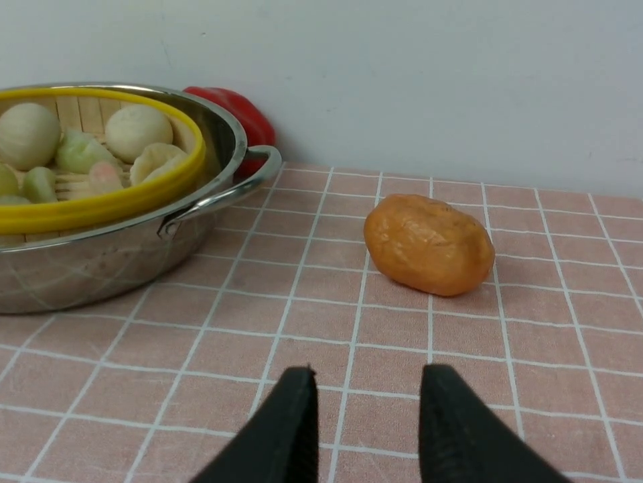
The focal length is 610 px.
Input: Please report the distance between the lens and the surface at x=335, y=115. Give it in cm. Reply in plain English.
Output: From the lens, the surface at x=335, y=115 is about 58.9 centimetres away.
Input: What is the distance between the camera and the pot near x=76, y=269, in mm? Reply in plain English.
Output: In this image, the depth of the pot near x=76, y=269 is roughly 371 millimetres.
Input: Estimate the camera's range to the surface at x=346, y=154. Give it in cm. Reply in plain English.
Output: The z-distance from the camera to the surface at x=346, y=154 is 60.9 centimetres.
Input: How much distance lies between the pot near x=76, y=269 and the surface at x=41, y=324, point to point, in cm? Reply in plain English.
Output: The vector from the pot near x=76, y=269 to the surface at x=41, y=324 has a length of 5.5 centimetres.
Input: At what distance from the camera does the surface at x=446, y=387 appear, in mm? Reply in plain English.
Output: The range from the camera to the surface at x=446, y=387 is 102 millimetres.
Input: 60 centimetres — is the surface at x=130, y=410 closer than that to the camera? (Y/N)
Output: Y
